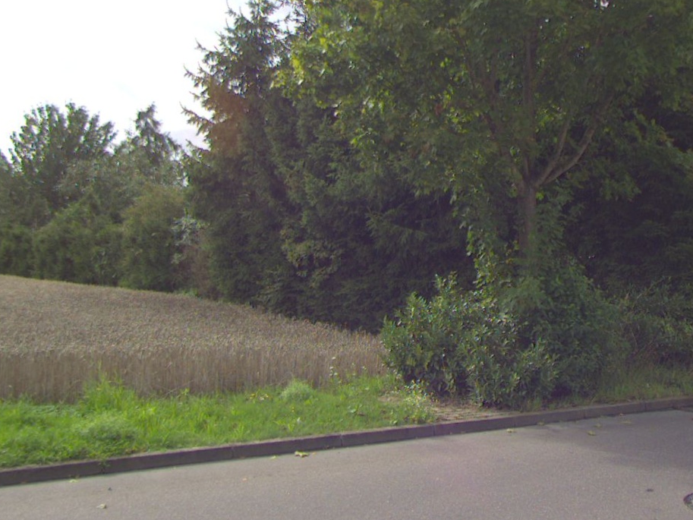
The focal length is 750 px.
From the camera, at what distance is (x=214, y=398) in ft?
25.0

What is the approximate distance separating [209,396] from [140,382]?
2.33 ft

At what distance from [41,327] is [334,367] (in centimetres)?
418

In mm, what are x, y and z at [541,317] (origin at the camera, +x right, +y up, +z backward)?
(2292, -654, -8742)

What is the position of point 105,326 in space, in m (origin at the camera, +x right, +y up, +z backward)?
(-3.47, -0.92, -10.79)

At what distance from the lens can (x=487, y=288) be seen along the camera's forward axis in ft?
31.5

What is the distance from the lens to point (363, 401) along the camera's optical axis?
25.0 ft

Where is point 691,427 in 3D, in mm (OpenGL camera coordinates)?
(3403, -1583, -7279)

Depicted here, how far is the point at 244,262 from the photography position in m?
19.7

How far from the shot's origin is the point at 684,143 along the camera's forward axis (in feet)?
36.4

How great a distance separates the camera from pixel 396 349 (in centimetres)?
873

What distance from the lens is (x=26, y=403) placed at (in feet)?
22.6

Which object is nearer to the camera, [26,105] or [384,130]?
[384,130]

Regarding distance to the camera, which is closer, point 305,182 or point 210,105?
point 305,182

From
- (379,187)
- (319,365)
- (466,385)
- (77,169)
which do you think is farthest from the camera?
(77,169)

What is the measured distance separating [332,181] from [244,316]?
128 inches

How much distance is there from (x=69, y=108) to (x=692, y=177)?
1580 inches

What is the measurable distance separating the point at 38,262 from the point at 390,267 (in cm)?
2311

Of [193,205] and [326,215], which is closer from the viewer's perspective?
[326,215]

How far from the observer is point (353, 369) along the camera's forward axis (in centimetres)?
965

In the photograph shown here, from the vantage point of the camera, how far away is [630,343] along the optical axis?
10197 millimetres

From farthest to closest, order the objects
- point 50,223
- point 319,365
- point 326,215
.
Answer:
point 50,223 → point 326,215 → point 319,365

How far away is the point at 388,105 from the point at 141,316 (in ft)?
19.9
